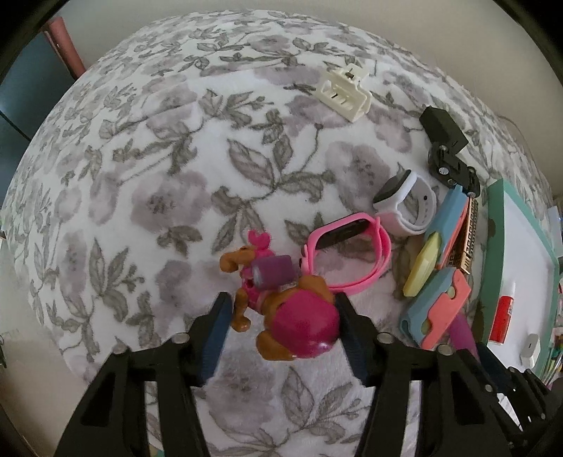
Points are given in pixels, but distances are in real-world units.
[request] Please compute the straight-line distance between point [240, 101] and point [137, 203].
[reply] 14 centimetres
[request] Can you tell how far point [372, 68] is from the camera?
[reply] 21 centimetres
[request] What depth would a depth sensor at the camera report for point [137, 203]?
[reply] 16 centimetres
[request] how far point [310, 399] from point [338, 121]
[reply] 25 centimetres
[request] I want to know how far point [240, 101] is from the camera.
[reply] 18 centimetres
